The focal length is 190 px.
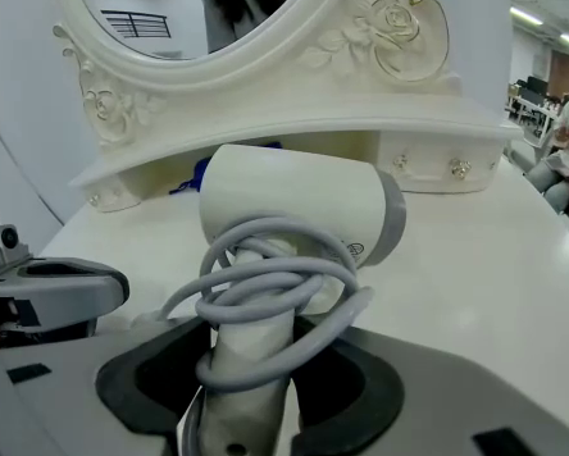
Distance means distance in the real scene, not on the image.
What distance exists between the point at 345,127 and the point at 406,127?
0.056m

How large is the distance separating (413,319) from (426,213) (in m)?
0.118

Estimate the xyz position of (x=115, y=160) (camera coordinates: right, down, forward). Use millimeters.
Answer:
(-299, -123, 257)

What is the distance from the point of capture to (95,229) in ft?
0.894

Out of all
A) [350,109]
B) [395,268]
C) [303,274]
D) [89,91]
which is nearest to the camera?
[303,274]

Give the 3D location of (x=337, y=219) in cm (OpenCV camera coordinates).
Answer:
(2.7, -0.4, 10.0)

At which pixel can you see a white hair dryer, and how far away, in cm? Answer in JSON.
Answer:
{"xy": [291, 217], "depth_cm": 9.6}

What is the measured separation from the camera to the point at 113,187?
25.7 centimetres

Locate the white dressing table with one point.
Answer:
[505,282]

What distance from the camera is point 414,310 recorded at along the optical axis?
0.137 m

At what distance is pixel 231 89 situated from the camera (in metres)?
0.241

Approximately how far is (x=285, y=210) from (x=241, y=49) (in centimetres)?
25.5

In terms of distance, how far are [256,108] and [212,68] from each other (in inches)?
3.48

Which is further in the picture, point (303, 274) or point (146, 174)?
point (146, 174)

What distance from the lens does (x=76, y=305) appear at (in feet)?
0.242

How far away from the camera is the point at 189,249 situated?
0.683 ft

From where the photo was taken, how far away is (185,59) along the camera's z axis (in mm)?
211

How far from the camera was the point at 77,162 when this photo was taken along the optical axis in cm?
37.9

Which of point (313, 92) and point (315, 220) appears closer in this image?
point (315, 220)
